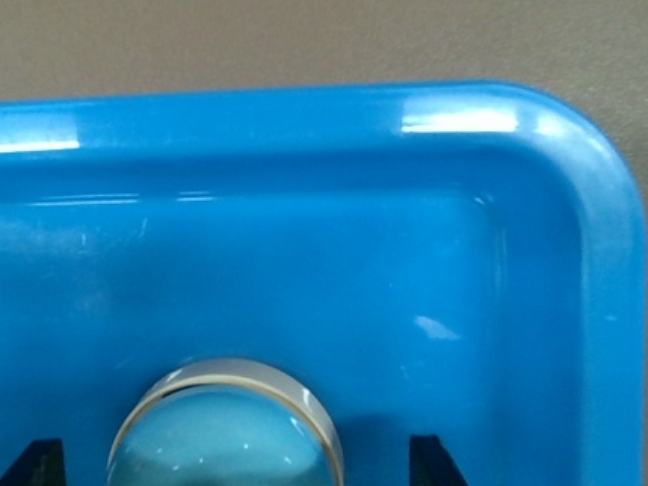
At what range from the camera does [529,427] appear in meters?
0.154

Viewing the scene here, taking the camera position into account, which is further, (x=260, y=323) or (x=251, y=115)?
(x=260, y=323)

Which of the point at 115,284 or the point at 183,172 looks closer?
the point at 183,172

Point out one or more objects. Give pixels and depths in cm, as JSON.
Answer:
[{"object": "bell", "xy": [224, 480], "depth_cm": 13.3}]

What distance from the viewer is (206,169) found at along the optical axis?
139mm

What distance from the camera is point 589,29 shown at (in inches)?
6.24

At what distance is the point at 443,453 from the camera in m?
0.139

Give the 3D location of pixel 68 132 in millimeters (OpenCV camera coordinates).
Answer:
(-58, -25, 127)

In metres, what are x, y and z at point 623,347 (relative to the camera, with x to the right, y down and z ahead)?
(0.066, 0.023, 0.135)

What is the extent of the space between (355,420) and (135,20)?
128 millimetres

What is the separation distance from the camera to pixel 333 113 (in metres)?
0.128

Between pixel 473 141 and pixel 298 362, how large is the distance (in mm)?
77

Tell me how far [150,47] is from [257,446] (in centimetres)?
10.9

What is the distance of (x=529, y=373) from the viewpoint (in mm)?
153

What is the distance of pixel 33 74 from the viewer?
0.159 metres

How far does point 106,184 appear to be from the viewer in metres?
0.148

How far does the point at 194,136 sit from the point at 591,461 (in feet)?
0.380
